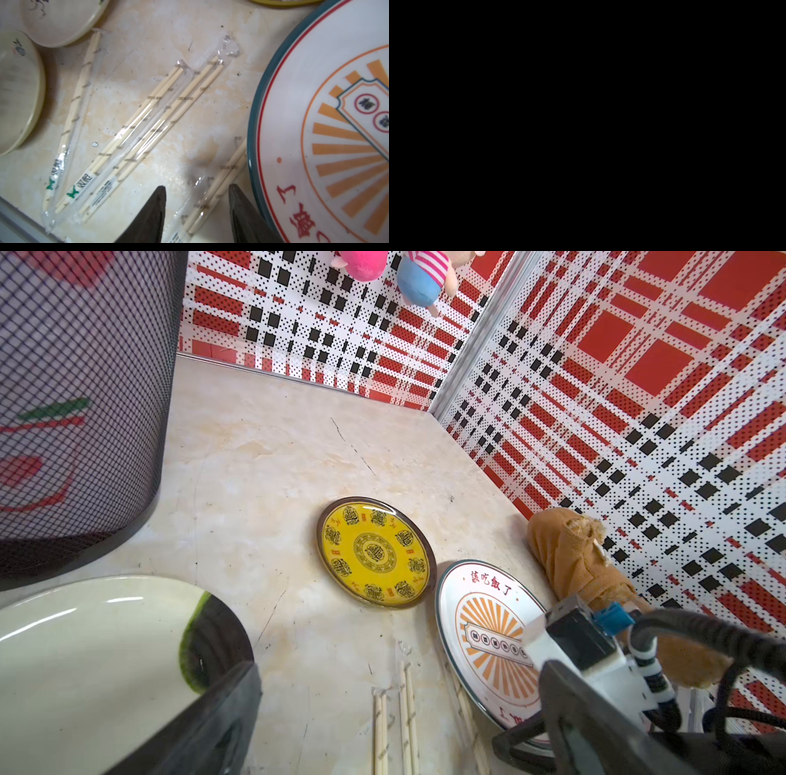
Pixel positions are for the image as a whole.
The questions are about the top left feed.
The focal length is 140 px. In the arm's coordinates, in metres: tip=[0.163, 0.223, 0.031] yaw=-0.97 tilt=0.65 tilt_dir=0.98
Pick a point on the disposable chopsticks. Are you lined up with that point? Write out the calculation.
Disposable chopsticks: at (221, 178)
Spot straight below the gripper: (203, 186)
Error right in the image ≈ 0.016 m
Error up in the image ≈ 0.007 m
Image right, in the arm's axes = (cos(yaw), sin(yaw)) = (cos(-0.97), sin(-0.97)) = (0.565, -0.825)
Image up, in the arm's axes = (-sin(yaw), cos(yaw)) = (0.825, 0.565)
Move = error right · image right + error up · image up = 0.016 · (0.565, -0.825) + 0.007 · (0.825, 0.565) = (0.015, -0.009) m
New position = tip + move = (0.163, 0.223) + (0.015, -0.009) = (0.178, 0.214) m
Length of the move = √(0.015² + (-0.009)²) = 0.017 m
Lined up (within 0.02 m)? 0.017 < 0.02, so yes
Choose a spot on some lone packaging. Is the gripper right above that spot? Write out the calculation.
Lone packaging: at (187, 208)
Spot straight below the gripper: (203, 186)
Error right in the image ≈ -0.014 m
Error up in the image ≈ -0.018 m
Image right, in the arm's axes = (cos(yaw), sin(yaw)) = (cos(-0.97), sin(-0.97)) = (0.565, -0.825)
Image up, in the arm's axes = (-sin(yaw), cos(yaw)) = (0.825, 0.565)
Move = error right · image right + error up · image up = -0.014 · (0.565, -0.825) + (-0.018) · (0.825, 0.565) = (-0.023, 0.001) m
New position = tip + move = (0.163, 0.223) + (-0.023, 0.001) = (0.140, 0.224) m
Length of the move = √((-0.023)² + 0.001²) = 0.023 m
Lined up (within 0.02 m)? 0.023 ≥ 0.02, so no
